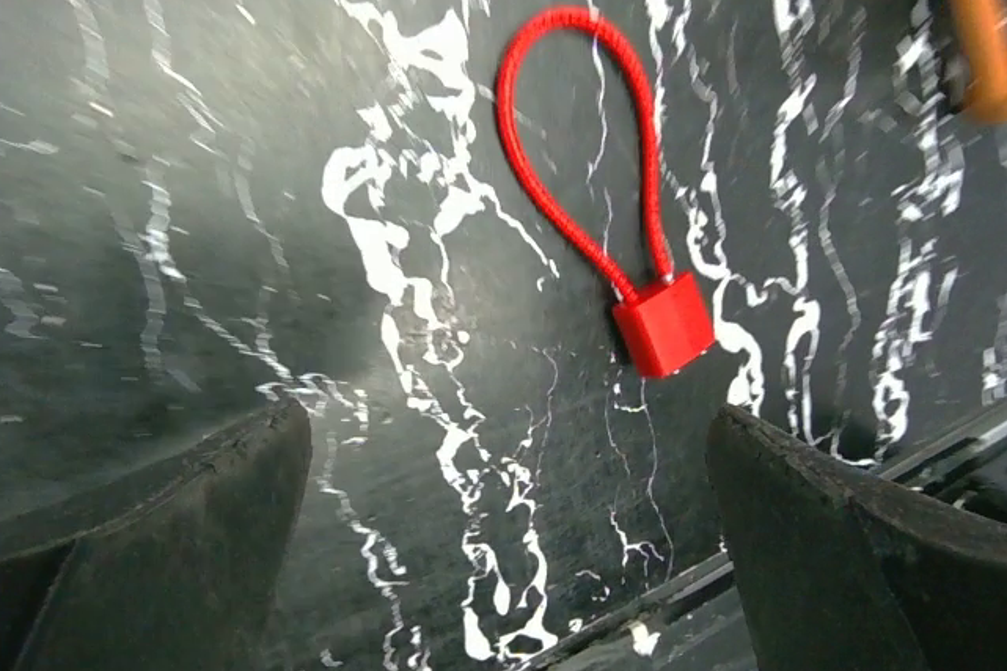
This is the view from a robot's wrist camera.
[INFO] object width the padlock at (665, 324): 35 millimetres
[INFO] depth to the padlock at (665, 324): 260 millimetres
